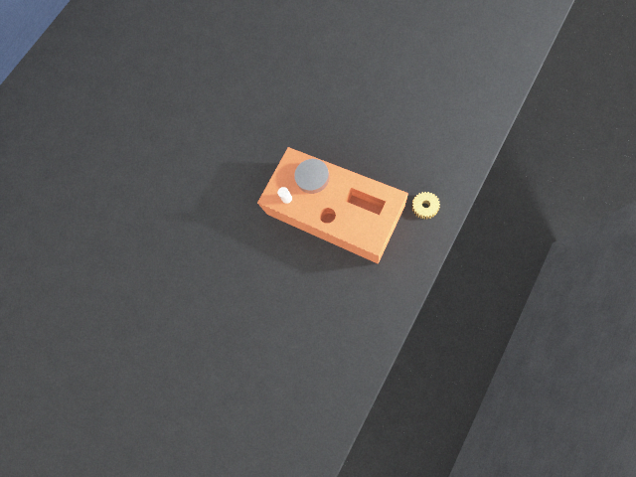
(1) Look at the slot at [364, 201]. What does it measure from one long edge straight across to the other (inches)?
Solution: 0.7
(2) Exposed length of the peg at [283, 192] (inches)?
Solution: 0.8
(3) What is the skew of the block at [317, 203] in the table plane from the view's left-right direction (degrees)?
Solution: 27
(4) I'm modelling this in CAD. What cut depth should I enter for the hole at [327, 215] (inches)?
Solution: 0.8
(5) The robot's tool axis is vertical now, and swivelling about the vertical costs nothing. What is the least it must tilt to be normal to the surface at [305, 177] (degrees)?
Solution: 0
